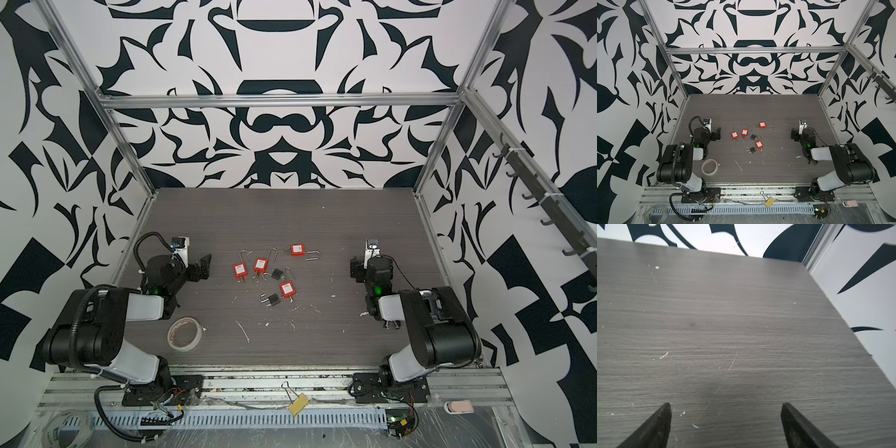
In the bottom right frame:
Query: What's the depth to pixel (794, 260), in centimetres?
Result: About 46.3 cm
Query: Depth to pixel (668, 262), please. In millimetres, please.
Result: About 276 mm
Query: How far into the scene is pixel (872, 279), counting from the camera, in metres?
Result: About 0.320 m
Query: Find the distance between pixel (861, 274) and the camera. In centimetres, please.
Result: About 34.1 cm
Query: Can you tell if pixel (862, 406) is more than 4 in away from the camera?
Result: Yes
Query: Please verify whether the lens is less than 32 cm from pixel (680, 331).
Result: Yes
